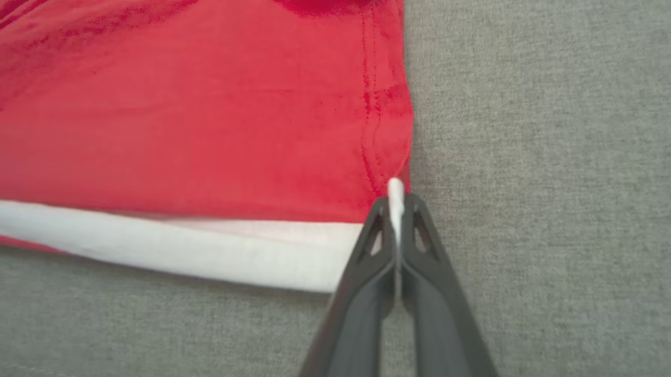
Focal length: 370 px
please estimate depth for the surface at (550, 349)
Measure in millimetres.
92 mm
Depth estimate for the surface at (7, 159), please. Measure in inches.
7.7 in
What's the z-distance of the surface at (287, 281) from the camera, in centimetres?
12.8 cm
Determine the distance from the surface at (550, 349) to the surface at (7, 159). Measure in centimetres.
24.6 cm
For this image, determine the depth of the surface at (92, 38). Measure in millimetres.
223 mm
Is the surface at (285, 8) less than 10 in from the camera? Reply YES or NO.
YES
